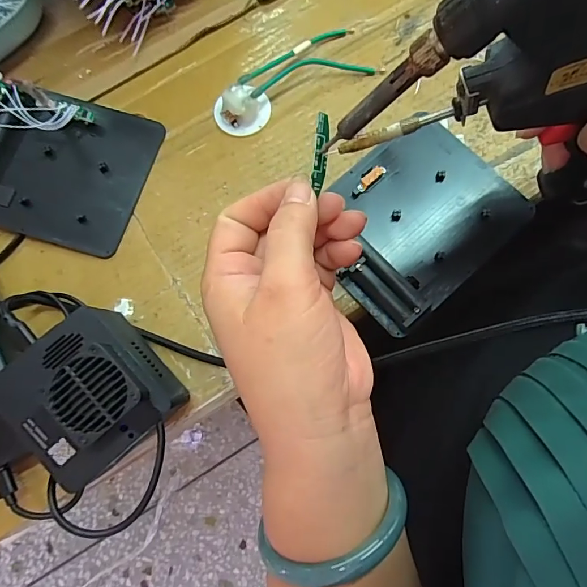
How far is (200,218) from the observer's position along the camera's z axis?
311mm

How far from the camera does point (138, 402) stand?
8.69 inches

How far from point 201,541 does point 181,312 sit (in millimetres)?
849

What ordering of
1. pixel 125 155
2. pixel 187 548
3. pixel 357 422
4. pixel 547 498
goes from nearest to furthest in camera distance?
pixel 547 498 < pixel 357 422 < pixel 125 155 < pixel 187 548

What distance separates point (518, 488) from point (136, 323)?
24.2 centimetres

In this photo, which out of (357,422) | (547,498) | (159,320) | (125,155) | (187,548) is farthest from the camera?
(187,548)

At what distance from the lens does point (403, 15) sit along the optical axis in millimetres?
344

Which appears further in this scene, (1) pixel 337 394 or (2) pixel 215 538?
(2) pixel 215 538

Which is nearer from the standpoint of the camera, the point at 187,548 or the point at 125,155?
the point at 125,155

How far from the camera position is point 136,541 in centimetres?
94.0

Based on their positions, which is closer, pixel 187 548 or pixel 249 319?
pixel 249 319

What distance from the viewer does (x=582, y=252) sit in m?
0.326

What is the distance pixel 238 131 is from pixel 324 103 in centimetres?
6.9

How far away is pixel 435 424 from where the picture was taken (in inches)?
11.23

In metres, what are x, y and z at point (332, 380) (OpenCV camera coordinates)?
(0.015, 0.035, 0.167)

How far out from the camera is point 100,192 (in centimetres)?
31.9

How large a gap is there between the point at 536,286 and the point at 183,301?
0.875ft

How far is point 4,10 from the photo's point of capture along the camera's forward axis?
0.351 metres

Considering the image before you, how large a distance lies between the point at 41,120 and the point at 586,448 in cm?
38.0

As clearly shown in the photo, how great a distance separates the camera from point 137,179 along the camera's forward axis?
0.323 m

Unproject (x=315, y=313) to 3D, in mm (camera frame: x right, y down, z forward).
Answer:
(9, 8, 167)

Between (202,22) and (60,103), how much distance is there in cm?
12.9

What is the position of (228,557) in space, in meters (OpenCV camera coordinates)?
(-0.141, 0.579, 0.922)
